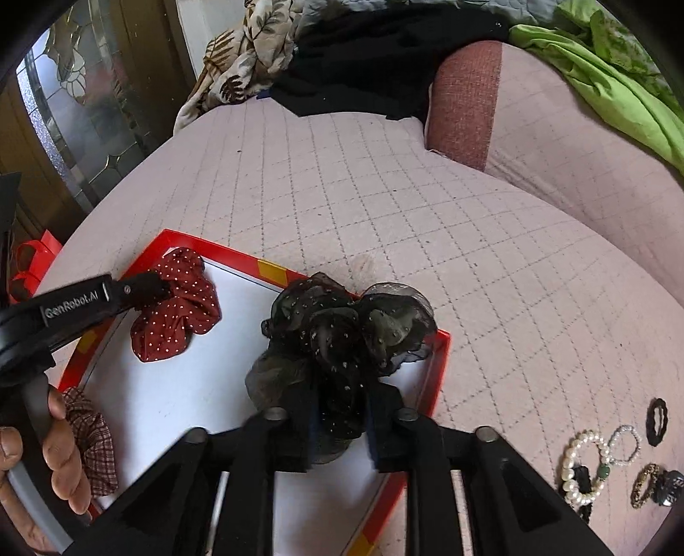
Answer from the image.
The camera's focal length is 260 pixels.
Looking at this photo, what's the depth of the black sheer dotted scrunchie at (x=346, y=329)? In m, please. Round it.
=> I'd say 0.11 meters.
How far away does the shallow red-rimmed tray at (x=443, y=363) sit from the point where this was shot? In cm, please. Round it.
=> Depth: 13 centimeters.
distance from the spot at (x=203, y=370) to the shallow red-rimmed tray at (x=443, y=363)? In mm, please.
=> 154 millimeters or so.
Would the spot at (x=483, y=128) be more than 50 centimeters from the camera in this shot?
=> No.
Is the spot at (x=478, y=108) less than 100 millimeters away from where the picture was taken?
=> No.
